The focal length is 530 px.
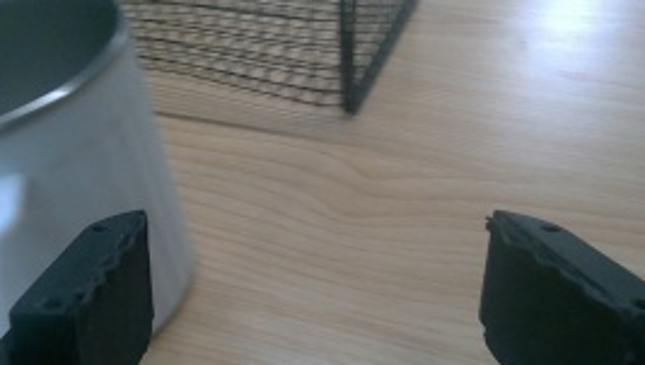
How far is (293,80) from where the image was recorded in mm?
304

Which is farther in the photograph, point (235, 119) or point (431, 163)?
point (235, 119)

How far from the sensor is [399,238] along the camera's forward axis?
213 mm

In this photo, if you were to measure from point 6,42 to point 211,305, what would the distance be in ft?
0.372

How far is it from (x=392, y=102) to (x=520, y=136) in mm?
65

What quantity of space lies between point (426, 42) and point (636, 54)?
4.34 inches

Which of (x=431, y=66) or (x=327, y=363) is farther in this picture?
(x=431, y=66)

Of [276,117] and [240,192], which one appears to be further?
[276,117]

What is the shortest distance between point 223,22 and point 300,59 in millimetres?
79

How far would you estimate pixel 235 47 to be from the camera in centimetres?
33.8

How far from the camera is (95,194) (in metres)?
0.132

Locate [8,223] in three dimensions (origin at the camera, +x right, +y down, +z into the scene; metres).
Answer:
(-0.067, 0.009, 0.105)

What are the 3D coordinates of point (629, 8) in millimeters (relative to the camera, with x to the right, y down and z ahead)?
(184, -105, 342)

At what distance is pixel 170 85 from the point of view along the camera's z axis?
1.021ft

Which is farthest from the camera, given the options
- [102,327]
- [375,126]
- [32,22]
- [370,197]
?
[375,126]

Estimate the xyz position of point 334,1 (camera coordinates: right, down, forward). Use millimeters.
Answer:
(7, -127, 378)

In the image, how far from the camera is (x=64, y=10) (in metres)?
0.158

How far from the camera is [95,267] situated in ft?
0.238

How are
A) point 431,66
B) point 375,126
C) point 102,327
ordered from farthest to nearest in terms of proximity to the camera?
1. point 431,66
2. point 375,126
3. point 102,327

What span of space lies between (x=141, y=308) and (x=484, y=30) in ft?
0.989

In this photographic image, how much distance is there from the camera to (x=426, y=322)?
0.184 m

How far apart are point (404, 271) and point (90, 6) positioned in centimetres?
14.0

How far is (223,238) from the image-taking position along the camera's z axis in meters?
0.217
